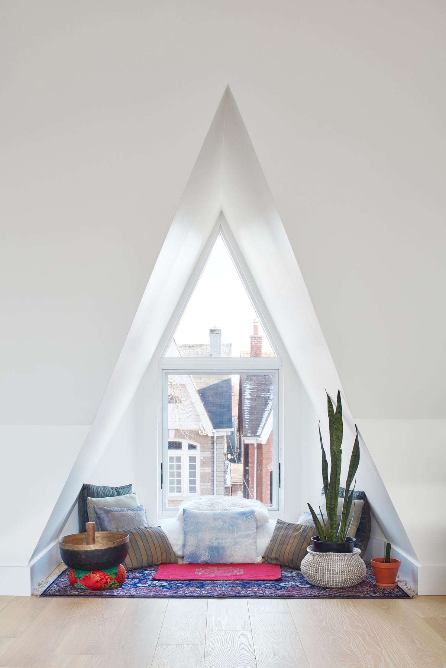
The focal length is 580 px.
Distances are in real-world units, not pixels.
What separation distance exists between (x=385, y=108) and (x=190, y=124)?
914mm

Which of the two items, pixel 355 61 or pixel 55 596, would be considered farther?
pixel 55 596

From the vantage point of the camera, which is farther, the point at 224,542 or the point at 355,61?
the point at 224,542

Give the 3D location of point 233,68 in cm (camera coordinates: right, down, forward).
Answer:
(5, -123, 271)

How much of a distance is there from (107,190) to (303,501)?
3.48 metres

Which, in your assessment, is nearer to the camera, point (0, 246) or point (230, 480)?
point (0, 246)

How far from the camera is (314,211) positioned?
2.89 m

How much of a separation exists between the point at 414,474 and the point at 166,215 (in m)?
2.17

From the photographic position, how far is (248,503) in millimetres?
4902

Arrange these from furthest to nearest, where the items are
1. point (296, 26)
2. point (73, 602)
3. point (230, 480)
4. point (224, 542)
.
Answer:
point (230, 480) → point (224, 542) → point (73, 602) → point (296, 26)

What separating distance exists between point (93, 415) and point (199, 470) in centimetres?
214

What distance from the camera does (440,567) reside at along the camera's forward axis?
11.5 ft

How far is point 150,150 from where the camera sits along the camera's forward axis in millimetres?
2809

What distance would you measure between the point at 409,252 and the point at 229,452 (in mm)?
3054

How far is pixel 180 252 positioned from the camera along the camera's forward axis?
12.6 ft

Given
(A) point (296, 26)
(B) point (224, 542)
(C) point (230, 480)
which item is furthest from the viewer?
(C) point (230, 480)

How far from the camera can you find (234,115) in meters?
2.91

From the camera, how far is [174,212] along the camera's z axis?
292 cm

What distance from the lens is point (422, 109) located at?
2693 millimetres

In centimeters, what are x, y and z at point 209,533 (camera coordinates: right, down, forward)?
(-10, 146, 428)

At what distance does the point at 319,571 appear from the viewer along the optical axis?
3.57 metres

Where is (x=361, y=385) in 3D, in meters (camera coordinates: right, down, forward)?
(0.80, 0.30, 3.38)

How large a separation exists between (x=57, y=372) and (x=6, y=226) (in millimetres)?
862
